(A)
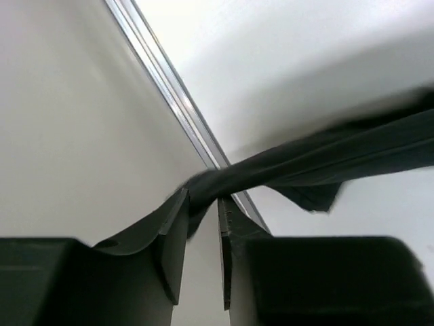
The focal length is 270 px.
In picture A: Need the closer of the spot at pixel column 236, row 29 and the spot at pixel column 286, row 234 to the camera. The spot at pixel column 236, row 29
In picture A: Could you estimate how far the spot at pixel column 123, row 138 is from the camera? 273 mm
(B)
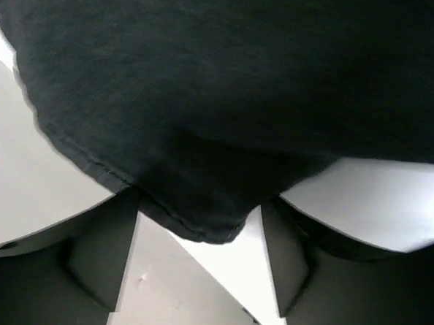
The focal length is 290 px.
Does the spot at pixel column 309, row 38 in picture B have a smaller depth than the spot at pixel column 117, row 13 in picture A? Yep
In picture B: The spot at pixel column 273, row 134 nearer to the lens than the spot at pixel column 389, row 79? Nope
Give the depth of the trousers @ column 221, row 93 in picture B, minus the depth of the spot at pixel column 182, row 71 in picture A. -166 mm
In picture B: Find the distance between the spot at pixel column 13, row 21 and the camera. 115 mm
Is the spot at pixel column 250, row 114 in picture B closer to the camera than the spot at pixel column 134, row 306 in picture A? Nope
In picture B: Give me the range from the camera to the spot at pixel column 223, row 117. 108 mm
